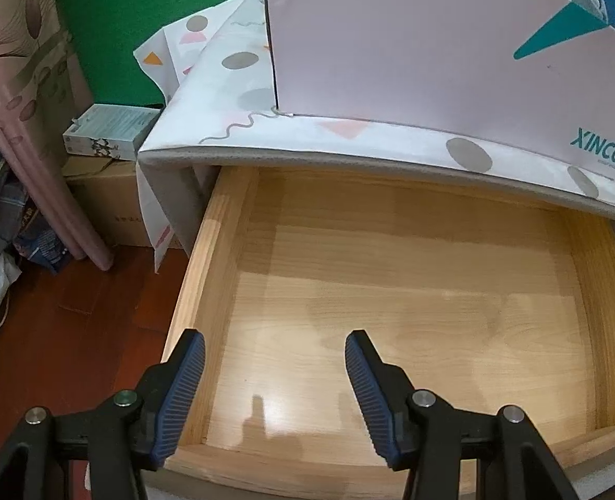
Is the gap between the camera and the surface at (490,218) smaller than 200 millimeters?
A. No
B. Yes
A. No
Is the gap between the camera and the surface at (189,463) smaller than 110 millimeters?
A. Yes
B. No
B. No
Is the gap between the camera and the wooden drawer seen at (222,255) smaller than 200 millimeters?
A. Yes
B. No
B. No
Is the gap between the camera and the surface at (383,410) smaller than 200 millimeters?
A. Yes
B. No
A. Yes
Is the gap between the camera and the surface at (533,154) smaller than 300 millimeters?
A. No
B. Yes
B. Yes
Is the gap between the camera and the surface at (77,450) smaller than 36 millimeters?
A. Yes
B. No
B. No
